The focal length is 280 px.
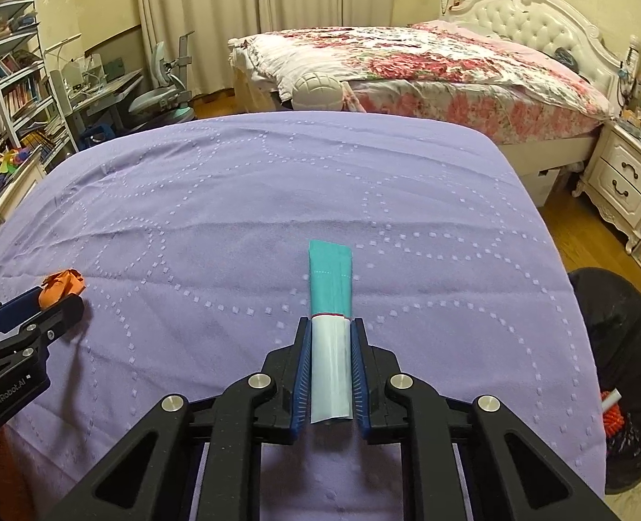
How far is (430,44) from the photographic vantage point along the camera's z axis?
3.176 ft

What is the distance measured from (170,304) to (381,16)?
3382 mm

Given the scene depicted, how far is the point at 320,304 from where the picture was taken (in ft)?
0.417

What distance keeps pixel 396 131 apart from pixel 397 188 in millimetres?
108

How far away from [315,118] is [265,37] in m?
1.060

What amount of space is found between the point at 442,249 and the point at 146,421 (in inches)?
6.65

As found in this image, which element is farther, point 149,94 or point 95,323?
point 149,94

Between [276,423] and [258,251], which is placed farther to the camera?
[258,251]

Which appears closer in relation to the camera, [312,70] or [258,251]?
[258,251]

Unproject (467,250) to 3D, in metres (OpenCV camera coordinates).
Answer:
(0.092, -0.006, 0.161)

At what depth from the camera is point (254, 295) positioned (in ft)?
0.501

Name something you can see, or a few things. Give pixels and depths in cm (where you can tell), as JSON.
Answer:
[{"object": "purple bedspread", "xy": [192, 199], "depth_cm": 21.5}, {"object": "black-lined trash bin", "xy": [626, 374]}]

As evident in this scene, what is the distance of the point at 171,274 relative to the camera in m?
0.166

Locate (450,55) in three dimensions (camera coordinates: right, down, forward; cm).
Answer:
(37.9, -61.1, 61.7)

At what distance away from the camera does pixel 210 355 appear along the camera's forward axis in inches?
5.13

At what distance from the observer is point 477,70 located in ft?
1.825

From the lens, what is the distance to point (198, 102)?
92.08 inches

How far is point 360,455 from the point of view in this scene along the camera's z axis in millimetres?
97
